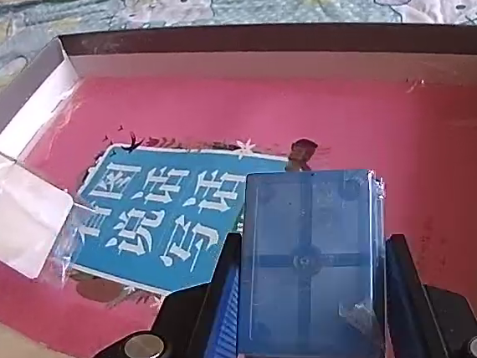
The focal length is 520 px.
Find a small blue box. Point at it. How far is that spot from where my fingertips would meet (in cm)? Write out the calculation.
Where the fingertips would meet: pixel (319, 264), depth: about 12.9 cm
Small blue box: pixel (312, 258), depth: about 10.5 cm
Forward = object depth - fingertip depth = 10.5 - 12.9 = -2.4 cm
Right of the fingertips: about -0.2 cm
Down from the fingertips: about -0.8 cm
Distance = sqrt(forward^2 + right^2 + down^2) = sqrt((-2.4)^2 + (-0.2)^2 + (-0.8)^2) = 2.5 cm
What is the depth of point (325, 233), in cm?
10.6
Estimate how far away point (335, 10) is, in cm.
34.8
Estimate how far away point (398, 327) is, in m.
0.092
